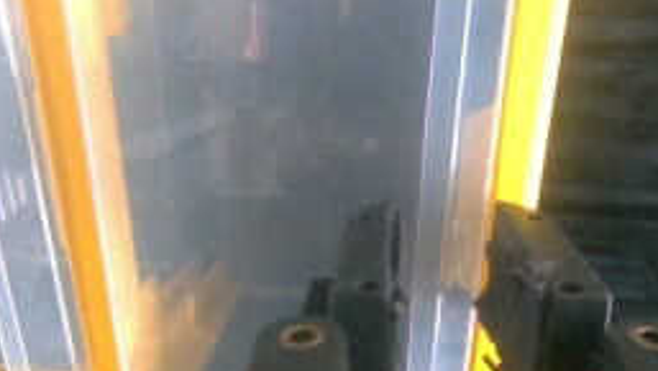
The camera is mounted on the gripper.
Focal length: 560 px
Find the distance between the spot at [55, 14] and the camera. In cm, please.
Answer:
about 11.7 centimeters
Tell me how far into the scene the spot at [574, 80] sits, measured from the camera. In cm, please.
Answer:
about 193.3 centimeters
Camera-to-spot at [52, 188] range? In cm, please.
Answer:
about 13.0 centimeters
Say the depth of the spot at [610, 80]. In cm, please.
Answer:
about 191.2 centimeters
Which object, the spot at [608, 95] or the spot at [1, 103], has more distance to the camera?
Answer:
the spot at [608, 95]
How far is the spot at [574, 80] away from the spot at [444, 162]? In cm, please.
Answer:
about 207.0 centimeters
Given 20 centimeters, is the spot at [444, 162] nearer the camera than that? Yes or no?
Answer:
yes
